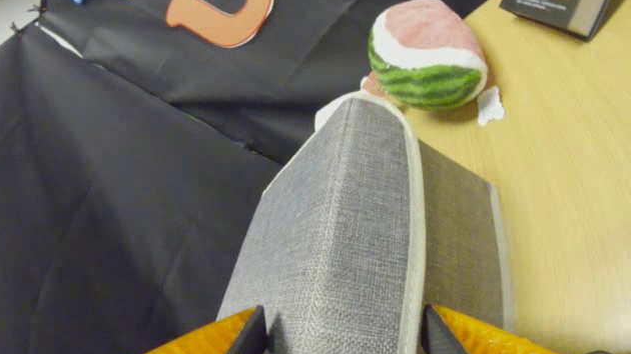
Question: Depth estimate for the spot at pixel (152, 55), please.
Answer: The depth is 34.9in.

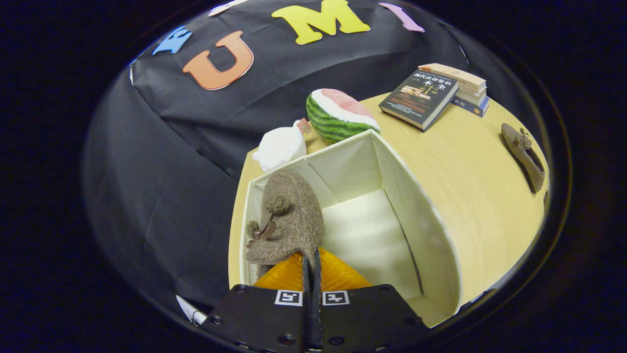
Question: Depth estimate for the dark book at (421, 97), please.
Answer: The depth is 12.8in.

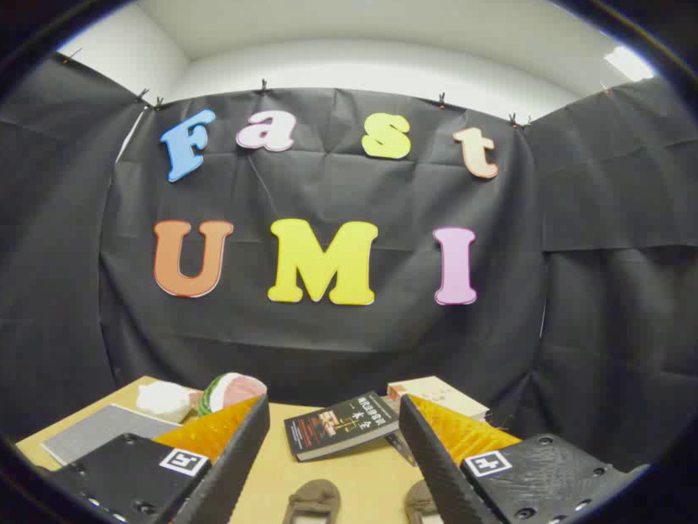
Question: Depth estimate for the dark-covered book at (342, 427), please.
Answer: The depth is 20.0in.

